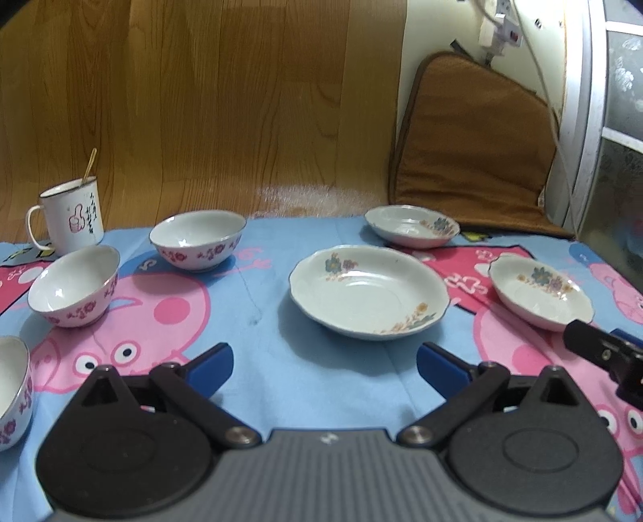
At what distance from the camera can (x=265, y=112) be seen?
0.373m

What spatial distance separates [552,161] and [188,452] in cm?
74.3

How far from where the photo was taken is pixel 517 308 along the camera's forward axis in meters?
0.206

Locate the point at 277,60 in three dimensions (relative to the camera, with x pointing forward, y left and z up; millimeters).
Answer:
(332, 70, 297)

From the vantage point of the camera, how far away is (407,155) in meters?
0.431

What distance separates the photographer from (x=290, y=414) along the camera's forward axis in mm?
143

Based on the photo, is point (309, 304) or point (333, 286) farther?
point (333, 286)

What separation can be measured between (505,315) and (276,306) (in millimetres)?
189

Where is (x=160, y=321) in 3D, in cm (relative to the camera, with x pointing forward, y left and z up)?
(19.4, 12.4, -3.4)

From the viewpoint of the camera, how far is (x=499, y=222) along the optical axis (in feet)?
1.296

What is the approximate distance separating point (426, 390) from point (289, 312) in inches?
4.33

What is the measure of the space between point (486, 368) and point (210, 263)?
22.3cm

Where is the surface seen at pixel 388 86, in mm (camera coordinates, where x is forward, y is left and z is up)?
(379, -90, 284)

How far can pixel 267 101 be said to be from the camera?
36.4cm

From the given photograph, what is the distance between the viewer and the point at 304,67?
34.5 cm

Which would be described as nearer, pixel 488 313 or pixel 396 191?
pixel 488 313

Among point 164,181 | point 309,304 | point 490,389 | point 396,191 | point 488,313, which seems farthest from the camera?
point 396,191

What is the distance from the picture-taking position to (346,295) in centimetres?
23.8

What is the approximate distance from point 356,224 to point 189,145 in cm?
26.8

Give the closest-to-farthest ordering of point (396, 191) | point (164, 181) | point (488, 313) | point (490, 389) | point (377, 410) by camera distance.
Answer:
point (490, 389)
point (377, 410)
point (488, 313)
point (164, 181)
point (396, 191)

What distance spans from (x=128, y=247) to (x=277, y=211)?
20.9 cm

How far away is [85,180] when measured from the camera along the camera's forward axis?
29.9cm

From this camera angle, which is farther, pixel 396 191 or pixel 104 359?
pixel 396 191
